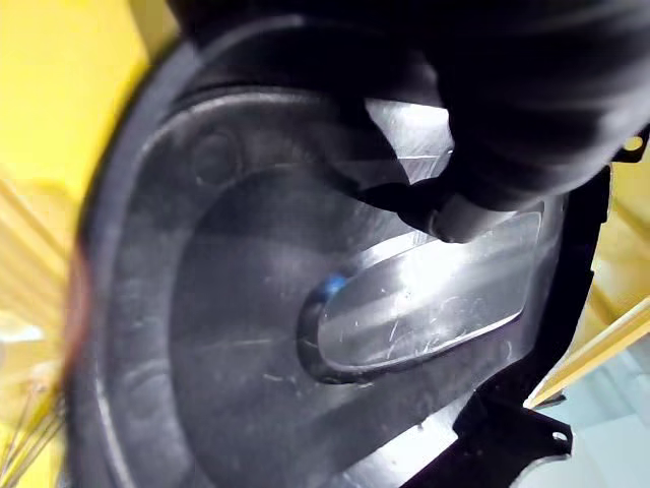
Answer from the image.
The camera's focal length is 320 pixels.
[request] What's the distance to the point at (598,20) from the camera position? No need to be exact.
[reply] 4 centimetres
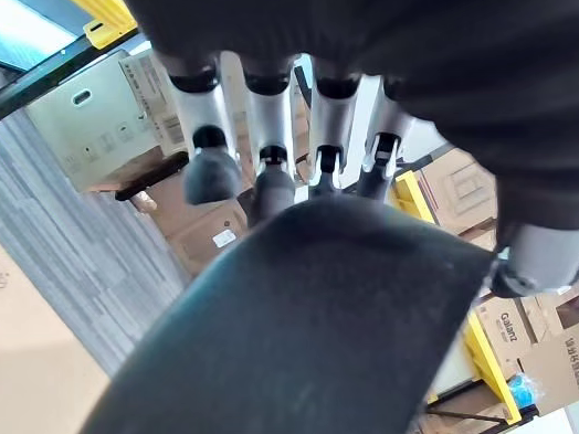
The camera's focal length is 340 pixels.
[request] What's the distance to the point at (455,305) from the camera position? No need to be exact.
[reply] 6 centimetres
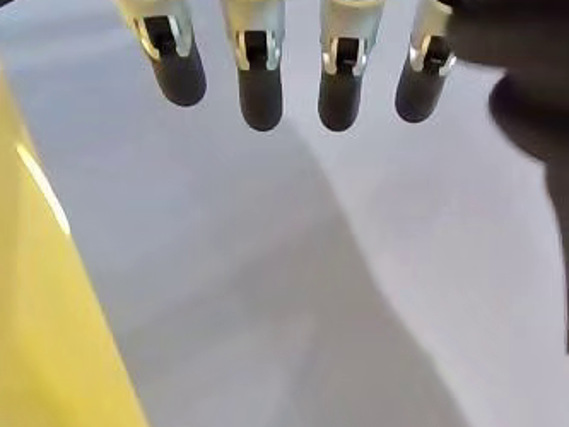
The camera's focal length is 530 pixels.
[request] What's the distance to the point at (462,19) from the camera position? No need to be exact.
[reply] 6 centimetres
